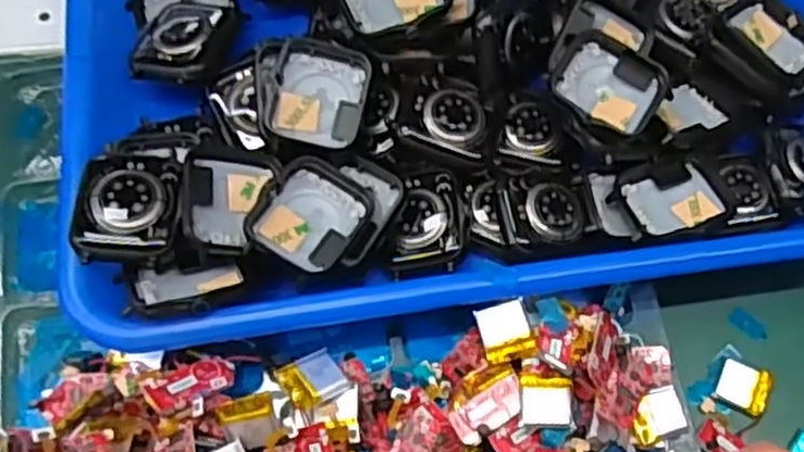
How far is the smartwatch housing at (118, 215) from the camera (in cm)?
28.6
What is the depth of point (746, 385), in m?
0.319
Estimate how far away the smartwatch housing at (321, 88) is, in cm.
31.2
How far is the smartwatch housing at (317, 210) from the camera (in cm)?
29.8
